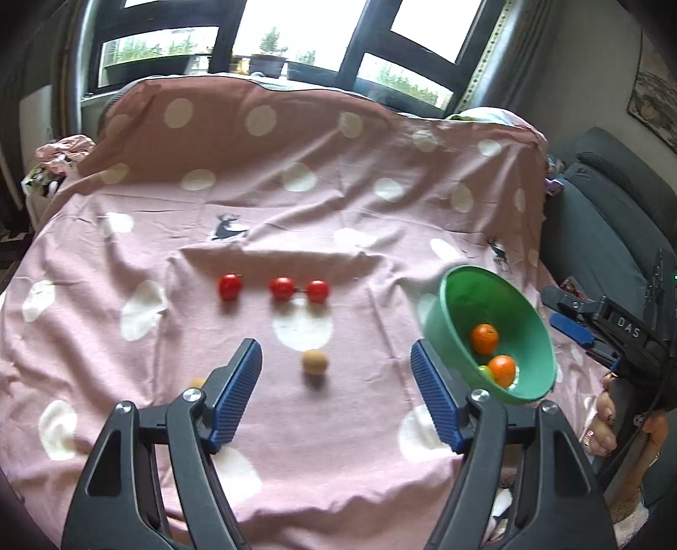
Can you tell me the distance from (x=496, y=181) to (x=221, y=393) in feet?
2.356

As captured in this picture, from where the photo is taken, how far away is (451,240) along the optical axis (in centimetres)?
52.5

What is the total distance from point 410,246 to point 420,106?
120.5cm

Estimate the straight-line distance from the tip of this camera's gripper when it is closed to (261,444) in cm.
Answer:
14.0

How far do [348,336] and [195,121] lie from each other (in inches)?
20.03

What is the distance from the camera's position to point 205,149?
431 millimetres

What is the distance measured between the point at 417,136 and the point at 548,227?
514 millimetres

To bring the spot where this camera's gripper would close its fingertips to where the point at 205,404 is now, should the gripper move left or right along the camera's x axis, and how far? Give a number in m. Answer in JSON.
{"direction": "left", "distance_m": 0.042}

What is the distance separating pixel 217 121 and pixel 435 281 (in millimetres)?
517

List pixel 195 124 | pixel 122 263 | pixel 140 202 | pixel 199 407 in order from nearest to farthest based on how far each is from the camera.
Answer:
pixel 199 407, pixel 122 263, pixel 140 202, pixel 195 124

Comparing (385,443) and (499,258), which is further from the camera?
(499,258)

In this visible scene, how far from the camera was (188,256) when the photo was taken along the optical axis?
27.2 centimetres

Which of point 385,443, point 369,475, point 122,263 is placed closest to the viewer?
point 369,475

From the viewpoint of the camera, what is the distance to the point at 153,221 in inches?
12.55

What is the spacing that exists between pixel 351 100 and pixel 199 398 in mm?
638

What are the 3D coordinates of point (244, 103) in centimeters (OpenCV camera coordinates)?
(-19.6, -35.8, 42.3)

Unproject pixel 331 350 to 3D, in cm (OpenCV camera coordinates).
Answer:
(-0.9, 7.9, 27.6)

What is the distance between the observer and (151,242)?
0.293 meters

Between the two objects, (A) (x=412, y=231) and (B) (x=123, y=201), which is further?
(A) (x=412, y=231)

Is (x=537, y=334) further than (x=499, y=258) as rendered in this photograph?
No

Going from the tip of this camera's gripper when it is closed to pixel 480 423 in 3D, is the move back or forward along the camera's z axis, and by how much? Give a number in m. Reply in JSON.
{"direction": "back", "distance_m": 0.072}

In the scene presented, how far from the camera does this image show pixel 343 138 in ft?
1.680

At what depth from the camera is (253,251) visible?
0.301 meters

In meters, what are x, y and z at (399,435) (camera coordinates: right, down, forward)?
(0.059, 0.156, 0.217)

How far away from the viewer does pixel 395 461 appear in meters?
0.194

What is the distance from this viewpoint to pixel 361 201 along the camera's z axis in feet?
1.628

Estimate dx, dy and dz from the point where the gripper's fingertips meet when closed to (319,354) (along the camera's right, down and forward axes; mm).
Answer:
(-19, 40, 113)
